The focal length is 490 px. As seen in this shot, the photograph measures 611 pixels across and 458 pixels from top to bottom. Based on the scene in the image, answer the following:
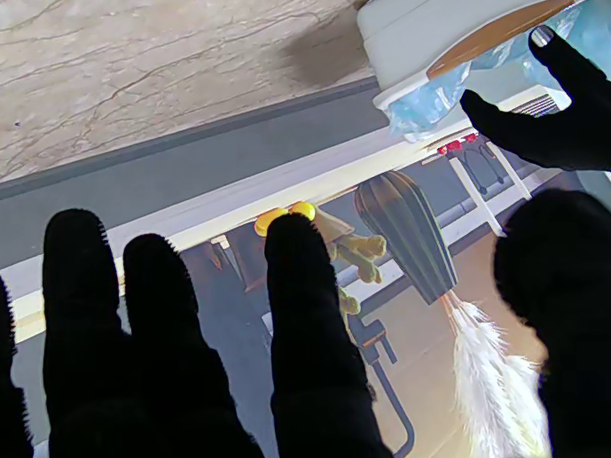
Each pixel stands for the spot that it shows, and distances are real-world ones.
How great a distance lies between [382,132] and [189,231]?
0.390m

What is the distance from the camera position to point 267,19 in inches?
15.35

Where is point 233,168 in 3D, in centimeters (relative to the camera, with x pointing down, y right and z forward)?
(-7.6, -9.1, 60.2)

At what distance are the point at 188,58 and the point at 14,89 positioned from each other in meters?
0.142

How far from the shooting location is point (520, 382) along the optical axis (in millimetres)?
770

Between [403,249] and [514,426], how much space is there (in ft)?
0.959

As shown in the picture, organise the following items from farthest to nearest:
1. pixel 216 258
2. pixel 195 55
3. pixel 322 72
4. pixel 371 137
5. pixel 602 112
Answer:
1. pixel 371 137
2. pixel 322 72
3. pixel 216 258
4. pixel 602 112
5. pixel 195 55

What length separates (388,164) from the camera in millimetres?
769

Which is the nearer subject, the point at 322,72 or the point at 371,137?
the point at 322,72

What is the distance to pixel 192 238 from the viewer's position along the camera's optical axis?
52.8cm

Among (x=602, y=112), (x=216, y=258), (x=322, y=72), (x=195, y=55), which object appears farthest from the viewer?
(x=322, y=72)

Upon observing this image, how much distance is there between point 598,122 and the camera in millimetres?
456

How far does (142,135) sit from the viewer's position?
1.680ft

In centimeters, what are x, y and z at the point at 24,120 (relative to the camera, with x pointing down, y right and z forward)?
(-8.3, -21.1, 33.2)

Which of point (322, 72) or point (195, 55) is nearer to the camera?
point (195, 55)

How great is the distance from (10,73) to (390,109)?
13.02 inches

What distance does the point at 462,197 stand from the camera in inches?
32.88

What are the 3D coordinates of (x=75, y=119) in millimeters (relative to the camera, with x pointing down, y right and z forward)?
(-93, -192, 378)

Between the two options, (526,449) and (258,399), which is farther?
(526,449)

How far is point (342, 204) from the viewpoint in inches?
26.49

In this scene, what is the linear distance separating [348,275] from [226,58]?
0.317 m

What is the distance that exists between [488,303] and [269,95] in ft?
1.467

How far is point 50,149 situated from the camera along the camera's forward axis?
0.416m
